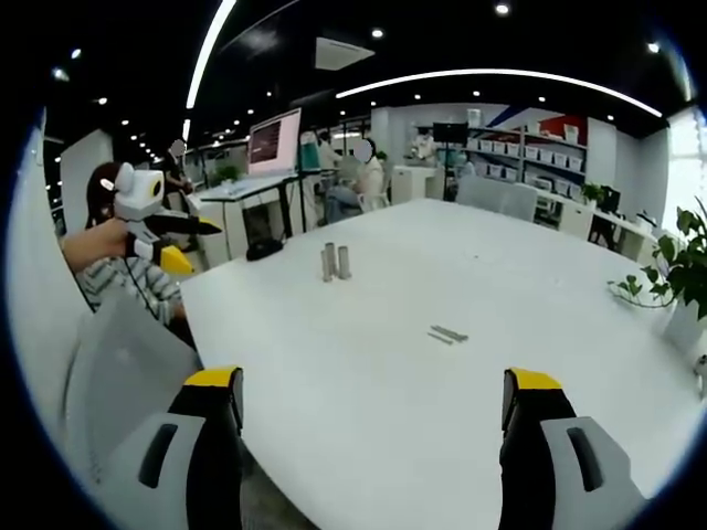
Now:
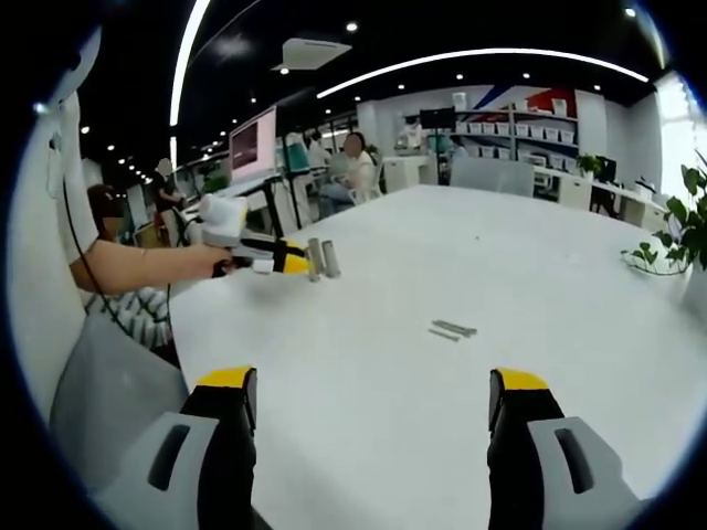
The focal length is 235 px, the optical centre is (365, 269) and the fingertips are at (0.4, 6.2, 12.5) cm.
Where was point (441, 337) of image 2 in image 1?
[438, 340]
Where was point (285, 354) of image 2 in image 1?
[298, 343]
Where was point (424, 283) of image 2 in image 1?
[426, 292]
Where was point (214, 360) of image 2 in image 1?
[227, 344]
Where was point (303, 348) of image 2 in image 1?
[314, 339]
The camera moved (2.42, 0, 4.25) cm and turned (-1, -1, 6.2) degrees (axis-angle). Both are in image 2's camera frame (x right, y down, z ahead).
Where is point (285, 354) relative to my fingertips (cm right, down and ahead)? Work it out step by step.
Same point in image 1: (298, 343)
Lens distortion: too large to triangulate
Depth: about 26.2 cm
Right of the camera: about -9.7 cm
Down from the camera: about 10.5 cm
From the fingertips = (right, down, depth) - fingertips = (-9.7, 10.5, 26.2) - (0.4, 6.2, 12.5) = (-10.1, 4.3, 13.7) cm
Between the fingers? no
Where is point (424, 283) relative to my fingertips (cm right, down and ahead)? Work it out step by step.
Same point in image 1: (426, 292)
Lens distortion: small
Without the rotation = (426, 292) rotated by (1, 1, -6.2) degrees = (432, 281)
Parallax in x = 432 - 424 = 8 px, too small to triangulate
Depth: about 36.2 cm
Right of the camera: about 9.4 cm
Down from the camera: about 2.2 cm
From the fingertips = (right, down, depth) - fingertips = (9.4, 2.2, 36.2) - (0.4, 6.2, 12.5) = (9.0, -4.0, 23.7) cm
Between the fingers? no
